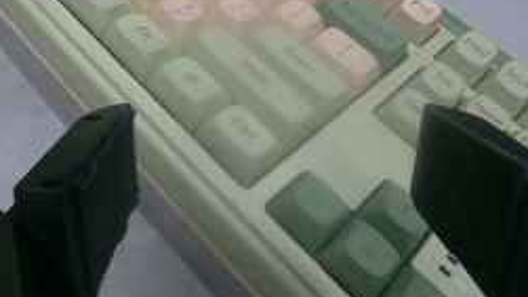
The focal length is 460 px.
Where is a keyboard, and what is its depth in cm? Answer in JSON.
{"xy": [198, 3], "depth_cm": 16.8}
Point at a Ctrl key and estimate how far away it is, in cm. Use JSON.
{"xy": [234, 137], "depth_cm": 13.3}
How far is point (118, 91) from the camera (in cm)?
14.2
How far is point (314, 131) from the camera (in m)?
0.148
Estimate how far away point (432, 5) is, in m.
0.187
